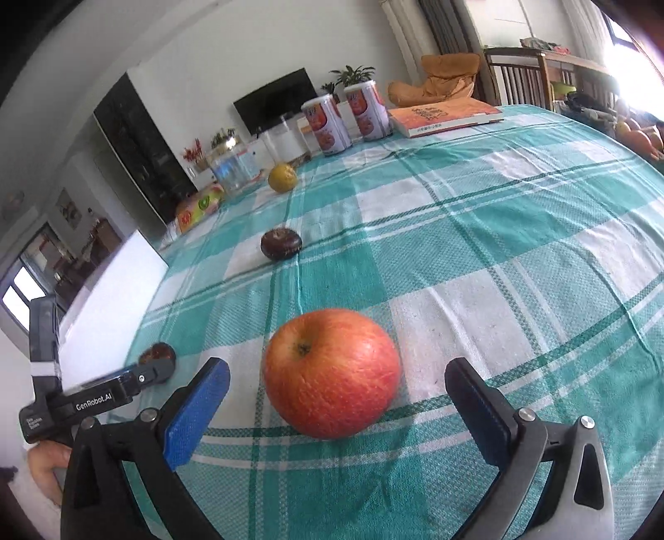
**How far into the scene is the red apple, counting from the camera?
A) 6.6 inches
B) 1.2 inches
C) 2.1 inches
D) 3.8 inches**
D

**Check whether the dark brown fruit @ (280, 244) measures more than 3 inches from side to side.
A) Yes
B) No**
B

